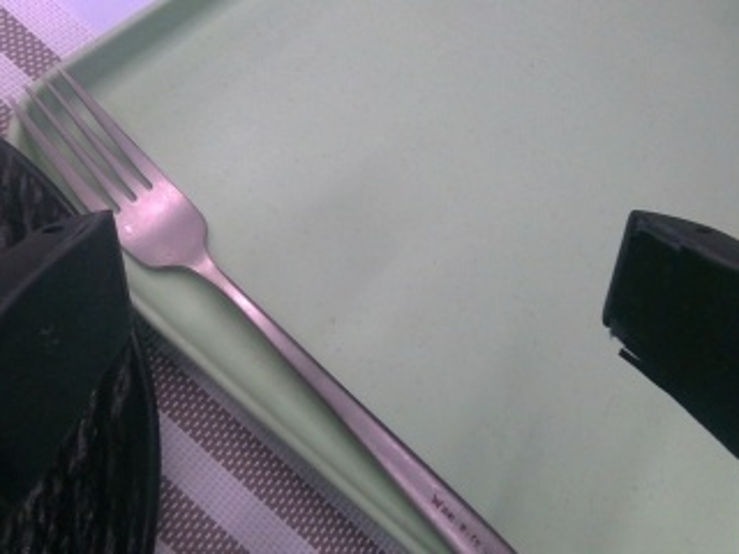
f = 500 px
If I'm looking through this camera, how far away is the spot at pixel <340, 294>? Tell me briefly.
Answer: The depth of the spot at pixel <340, 294> is 15.5 centimetres.
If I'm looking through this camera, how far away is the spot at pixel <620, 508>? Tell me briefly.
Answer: The depth of the spot at pixel <620, 508> is 16.3 centimetres.
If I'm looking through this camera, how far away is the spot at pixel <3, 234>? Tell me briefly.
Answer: The depth of the spot at pixel <3, 234> is 11.8 centimetres.
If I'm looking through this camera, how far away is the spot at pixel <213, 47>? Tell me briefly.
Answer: The depth of the spot at pixel <213, 47> is 16.8 centimetres.
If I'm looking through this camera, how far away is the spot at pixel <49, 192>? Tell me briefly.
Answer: The depth of the spot at pixel <49, 192> is 12.0 centimetres.
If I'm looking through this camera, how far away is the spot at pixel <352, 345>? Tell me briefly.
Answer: The depth of the spot at pixel <352, 345> is 15.1 centimetres.
